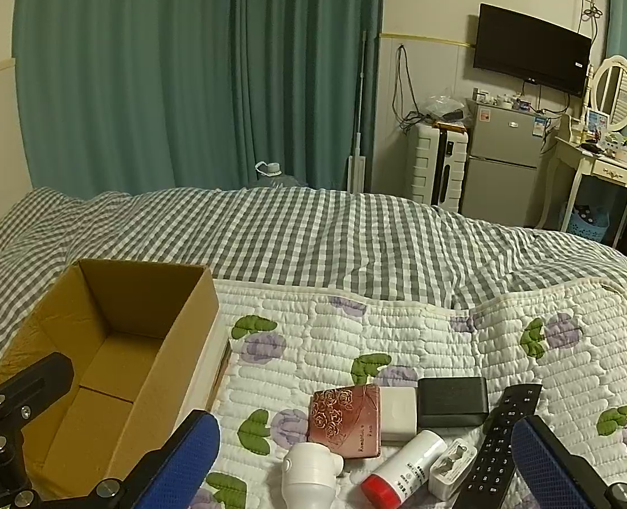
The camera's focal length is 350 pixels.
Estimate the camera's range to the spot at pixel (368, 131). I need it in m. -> approx. 2.155 meters
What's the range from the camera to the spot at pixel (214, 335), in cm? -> approx. 30.7 centimeters
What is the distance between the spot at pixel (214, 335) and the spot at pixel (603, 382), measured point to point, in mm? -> approx. 371 millimeters
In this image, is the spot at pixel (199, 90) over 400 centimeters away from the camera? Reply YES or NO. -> NO
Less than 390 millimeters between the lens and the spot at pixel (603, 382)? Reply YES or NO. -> YES
